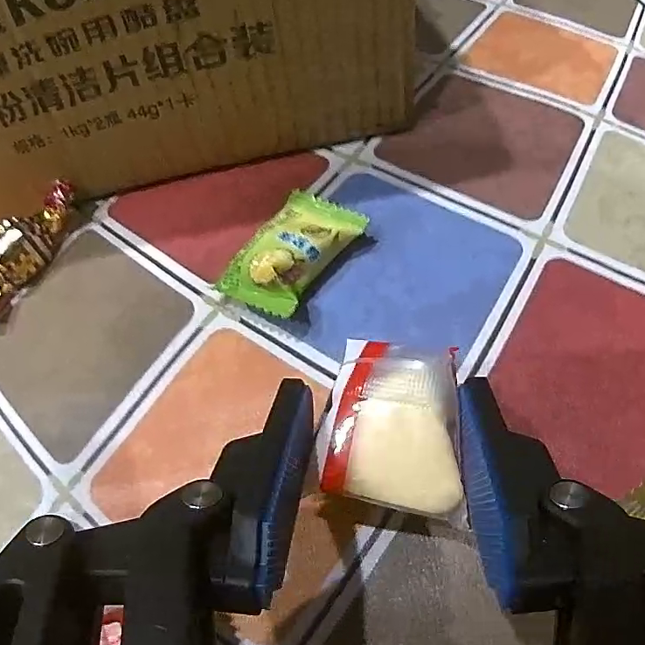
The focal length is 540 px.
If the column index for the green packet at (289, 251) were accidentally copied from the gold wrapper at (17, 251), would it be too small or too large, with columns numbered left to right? Too small.
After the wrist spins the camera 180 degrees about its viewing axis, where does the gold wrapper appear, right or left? Right.
